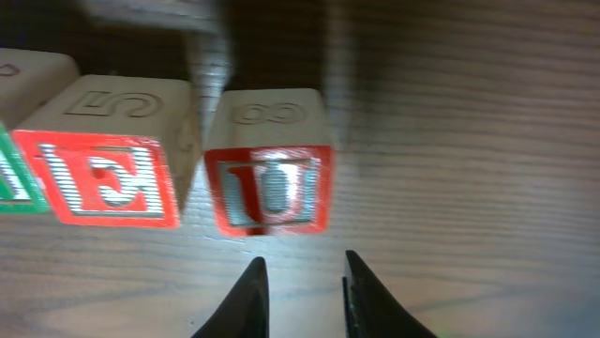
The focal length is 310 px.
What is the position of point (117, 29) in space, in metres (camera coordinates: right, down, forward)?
(-0.046, -0.036, 0.078)

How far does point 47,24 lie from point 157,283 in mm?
118

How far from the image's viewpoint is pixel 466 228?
0.446 ft

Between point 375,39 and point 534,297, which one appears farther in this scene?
point 534,297

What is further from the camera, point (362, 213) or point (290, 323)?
point (290, 323)

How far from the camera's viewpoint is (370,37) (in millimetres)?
83

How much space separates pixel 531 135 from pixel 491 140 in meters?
0.01

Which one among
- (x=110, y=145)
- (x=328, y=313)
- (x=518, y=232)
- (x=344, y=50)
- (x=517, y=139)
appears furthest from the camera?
(x=328, y=313)

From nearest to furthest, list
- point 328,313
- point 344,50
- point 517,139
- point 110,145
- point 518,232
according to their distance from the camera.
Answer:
point 110,145 → point 344,50 → point 517,139 → point 518,232 → point 328,313

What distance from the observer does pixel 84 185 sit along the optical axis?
0.07 m

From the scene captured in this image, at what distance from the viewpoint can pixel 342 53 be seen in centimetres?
8.5

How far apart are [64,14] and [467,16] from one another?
0.10 m

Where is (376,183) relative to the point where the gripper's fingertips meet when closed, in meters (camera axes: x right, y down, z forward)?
(0.030, -0.029, 0.021)

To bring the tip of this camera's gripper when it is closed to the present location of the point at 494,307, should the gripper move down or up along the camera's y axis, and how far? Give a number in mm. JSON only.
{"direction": "down", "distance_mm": 51}

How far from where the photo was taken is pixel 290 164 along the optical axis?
0.07 meters

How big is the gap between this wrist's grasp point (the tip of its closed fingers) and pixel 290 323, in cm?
10.5

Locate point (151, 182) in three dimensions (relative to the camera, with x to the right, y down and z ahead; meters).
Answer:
(-0.034, 0.003, 0.070)

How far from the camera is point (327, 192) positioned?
2.99 inches

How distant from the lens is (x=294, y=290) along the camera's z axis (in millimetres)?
160

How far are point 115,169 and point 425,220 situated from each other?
117 mm

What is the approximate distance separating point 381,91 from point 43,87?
3.48 inches

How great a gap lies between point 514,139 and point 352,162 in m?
0.06

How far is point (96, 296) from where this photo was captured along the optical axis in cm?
15.3

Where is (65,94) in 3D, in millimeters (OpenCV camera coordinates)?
(-57, -18, 73)

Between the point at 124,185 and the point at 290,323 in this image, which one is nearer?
the point at 124,185

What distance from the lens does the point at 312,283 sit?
156 millimetres

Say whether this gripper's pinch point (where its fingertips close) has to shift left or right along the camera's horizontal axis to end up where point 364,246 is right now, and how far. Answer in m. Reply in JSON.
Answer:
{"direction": "right", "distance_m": 0.031}
